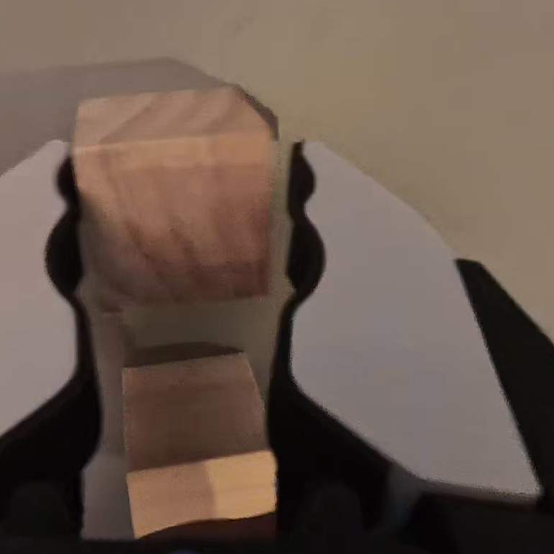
Measured in 3D, the distance from the spot at x=131, y=374 to the spot at x=63, y=434 is 10.8 centimeters.
Looking through the camera, the spot at x=513, y=443 is about 7.4 centimeters away.
The distance from the camera to the spot at x=32, y=177 comes out to 10.3 centimeters.
The distance from the camera to the spot at x=430, y=415 is 7.5 centimeters.
